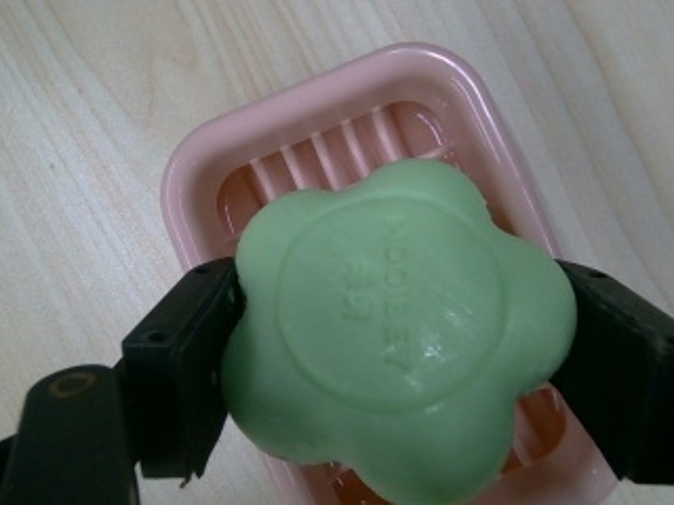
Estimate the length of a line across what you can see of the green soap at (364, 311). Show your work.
Real size ≈ 5.7 cm
Endpoints: (236, 262), (543, 380)
Size in the image = √((543 - 236)² + (380 - 262)²) = 329 px
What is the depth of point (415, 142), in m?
0.129
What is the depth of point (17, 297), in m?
0.144
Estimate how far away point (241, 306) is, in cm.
8.5
